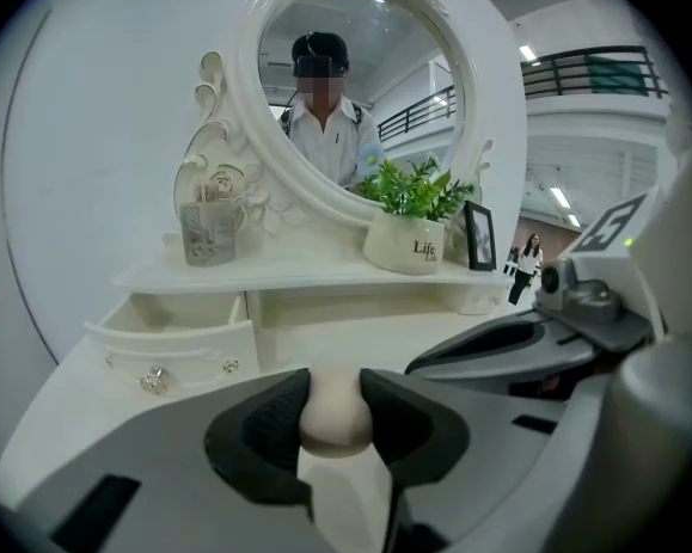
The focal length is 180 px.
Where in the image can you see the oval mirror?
(357, 79)

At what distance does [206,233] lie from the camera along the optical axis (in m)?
0.17

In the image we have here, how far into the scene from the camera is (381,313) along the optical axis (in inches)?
12.93

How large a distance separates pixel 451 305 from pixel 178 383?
0.47 m

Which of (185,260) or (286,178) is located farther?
(286,178)

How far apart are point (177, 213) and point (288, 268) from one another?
21.0 cm

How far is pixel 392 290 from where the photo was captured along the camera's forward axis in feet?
1.34

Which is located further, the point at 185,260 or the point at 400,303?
the point at 400,303

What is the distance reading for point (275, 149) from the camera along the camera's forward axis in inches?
8.72

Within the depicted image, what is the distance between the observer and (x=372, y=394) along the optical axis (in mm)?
82

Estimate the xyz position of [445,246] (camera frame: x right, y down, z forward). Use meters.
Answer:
(0.246, -0.074, 0.417)

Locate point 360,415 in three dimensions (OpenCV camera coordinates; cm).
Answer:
(0.8, 6.8, 7.5)

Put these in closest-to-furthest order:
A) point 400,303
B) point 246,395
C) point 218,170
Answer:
point 246,395 → point 218,170 → point 400,303

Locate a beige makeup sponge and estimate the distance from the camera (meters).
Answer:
[335, 411], 0.075 meters

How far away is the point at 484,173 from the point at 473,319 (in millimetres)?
372

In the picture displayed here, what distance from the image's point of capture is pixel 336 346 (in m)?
0.23

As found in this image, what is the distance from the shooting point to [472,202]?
36.6 cm

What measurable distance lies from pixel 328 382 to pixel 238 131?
0.33 meters

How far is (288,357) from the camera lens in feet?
0.65
